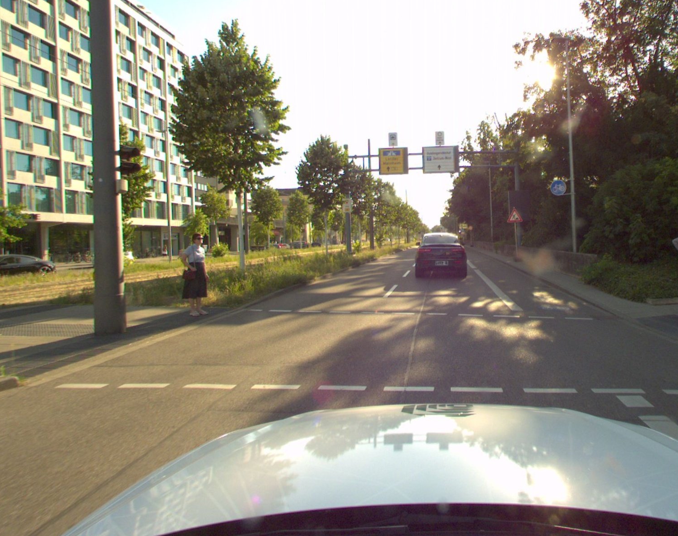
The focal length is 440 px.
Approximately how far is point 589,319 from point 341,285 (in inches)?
347

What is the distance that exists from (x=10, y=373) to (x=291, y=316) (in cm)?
439

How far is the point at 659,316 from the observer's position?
7.33 m

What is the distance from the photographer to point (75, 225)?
179 feet

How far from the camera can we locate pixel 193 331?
328 inches

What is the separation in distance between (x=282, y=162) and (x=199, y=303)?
19.8 feet

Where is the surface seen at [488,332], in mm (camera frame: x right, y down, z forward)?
(2504, 1061, 6984)

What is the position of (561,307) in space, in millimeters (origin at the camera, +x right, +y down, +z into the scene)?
(4979, 901, 9045)

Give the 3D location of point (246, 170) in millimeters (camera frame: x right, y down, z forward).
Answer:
(-2594, -2908, 13826)

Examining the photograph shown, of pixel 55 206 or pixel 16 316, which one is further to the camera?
pixel 55 206

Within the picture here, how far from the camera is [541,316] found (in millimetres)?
8169

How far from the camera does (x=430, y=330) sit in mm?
7328

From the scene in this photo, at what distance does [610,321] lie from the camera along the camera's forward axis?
7.40 m

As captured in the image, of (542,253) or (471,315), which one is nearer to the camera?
(471,315)

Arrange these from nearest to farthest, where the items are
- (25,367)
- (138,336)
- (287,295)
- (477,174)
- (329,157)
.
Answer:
(25,367) → (138,336) → (287,295) → (329,157) → (477,174)

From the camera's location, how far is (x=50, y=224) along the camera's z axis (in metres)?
50.4

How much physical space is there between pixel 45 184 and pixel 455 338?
170ft

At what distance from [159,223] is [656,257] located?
63.2 m

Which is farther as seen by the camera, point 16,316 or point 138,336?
point 16,316

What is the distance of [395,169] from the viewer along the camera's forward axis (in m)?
27.4

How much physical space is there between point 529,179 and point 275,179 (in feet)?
66.2

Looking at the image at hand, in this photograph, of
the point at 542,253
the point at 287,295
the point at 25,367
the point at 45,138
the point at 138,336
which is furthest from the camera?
the point at 45,138

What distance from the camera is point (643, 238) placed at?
10338 millimetres
